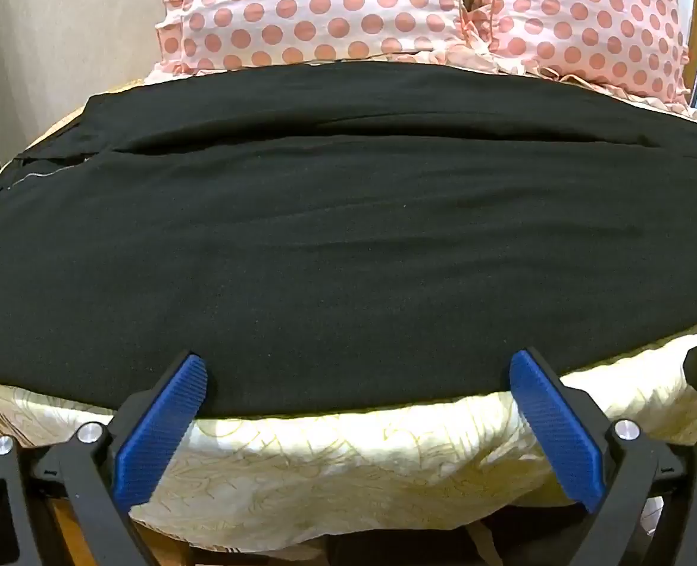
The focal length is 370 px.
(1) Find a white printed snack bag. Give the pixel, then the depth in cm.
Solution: I can't spot any white printed snack bag.
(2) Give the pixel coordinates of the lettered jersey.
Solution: I can't spot any lettered jersey.
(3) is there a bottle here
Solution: No.
